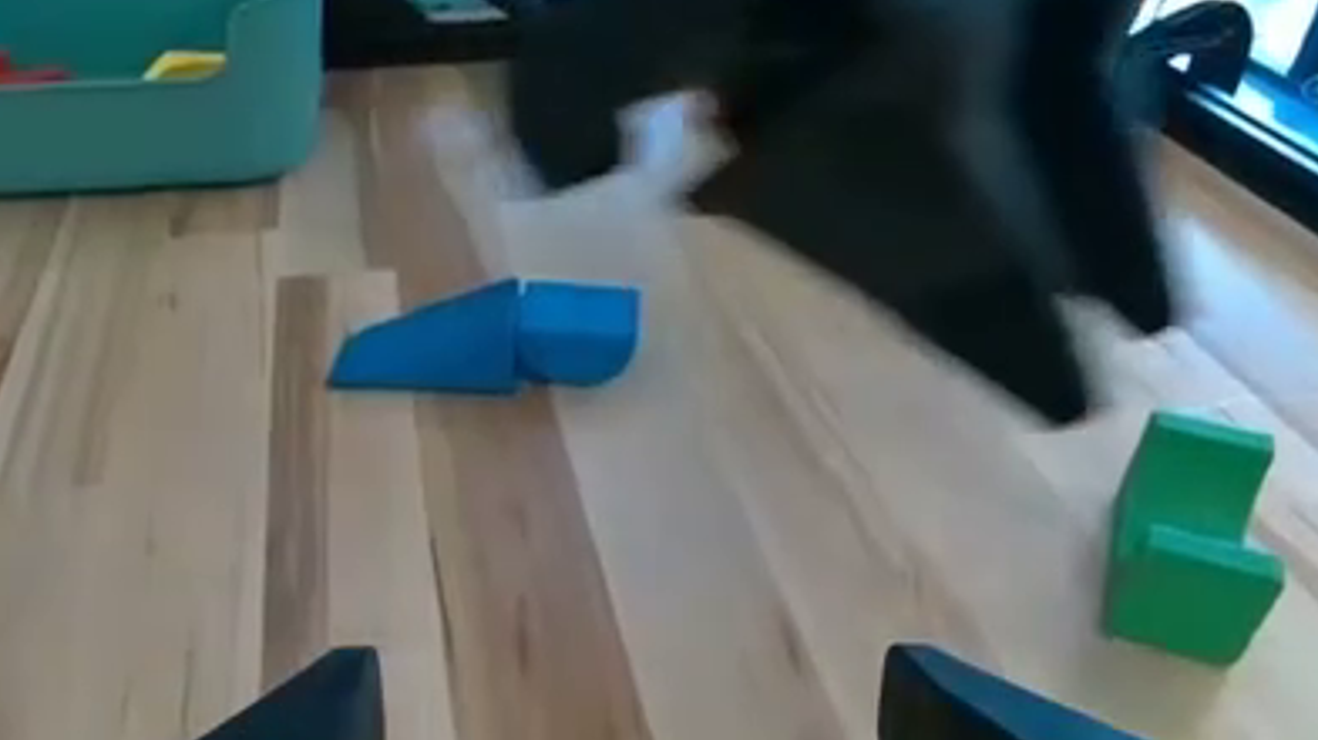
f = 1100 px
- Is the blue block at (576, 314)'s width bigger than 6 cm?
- no
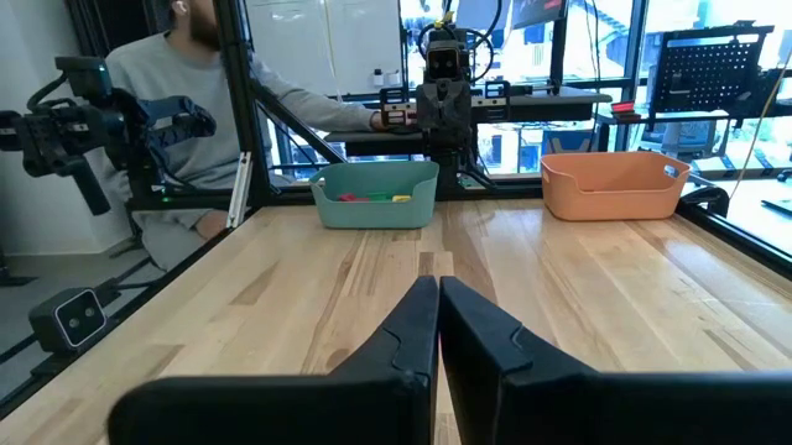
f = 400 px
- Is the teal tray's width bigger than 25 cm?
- no
